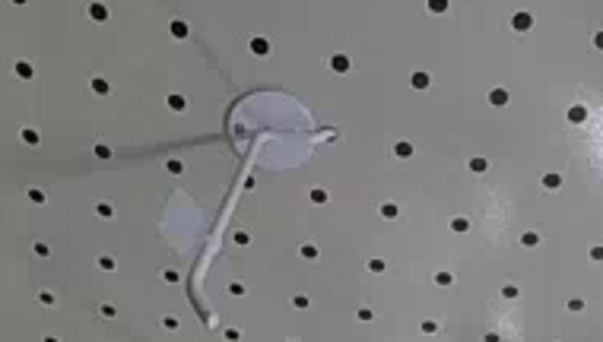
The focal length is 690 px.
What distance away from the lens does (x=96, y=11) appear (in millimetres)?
255

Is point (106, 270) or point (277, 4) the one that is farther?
point (106, 270)

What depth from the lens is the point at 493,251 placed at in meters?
0.275

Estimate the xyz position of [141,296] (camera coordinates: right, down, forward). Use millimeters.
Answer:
(-70, 57, 323)

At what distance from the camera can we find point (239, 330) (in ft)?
1.065

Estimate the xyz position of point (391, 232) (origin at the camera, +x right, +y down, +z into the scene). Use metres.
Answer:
(0.037, 0.025, 0.279)

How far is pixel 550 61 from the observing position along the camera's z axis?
0.749ft

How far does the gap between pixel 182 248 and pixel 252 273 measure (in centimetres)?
3.1

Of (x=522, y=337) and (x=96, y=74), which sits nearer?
(x=96, y=74)

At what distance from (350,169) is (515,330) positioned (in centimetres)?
10.8

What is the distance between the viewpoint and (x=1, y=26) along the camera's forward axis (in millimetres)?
265

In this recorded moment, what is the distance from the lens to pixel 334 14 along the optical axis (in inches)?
9.29

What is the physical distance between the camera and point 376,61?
242 millimetres

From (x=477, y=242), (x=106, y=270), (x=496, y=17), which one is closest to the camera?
(x=496, y=17)

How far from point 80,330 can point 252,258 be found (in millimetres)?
101

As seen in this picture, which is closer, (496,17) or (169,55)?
(496,17)

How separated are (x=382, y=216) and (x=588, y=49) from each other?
103 millimetres

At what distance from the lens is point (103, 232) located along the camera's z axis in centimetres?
30.8

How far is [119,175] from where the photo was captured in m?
0.290

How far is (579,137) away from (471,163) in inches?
1.61

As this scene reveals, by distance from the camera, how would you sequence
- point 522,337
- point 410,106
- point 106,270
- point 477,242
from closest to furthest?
1. point 410,106
2. point 477,242
3. point 522,337
4. point 106,270

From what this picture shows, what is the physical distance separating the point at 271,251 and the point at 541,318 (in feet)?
0.393

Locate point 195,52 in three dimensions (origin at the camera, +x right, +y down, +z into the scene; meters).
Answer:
(-0.037, -0.043, 0.254)
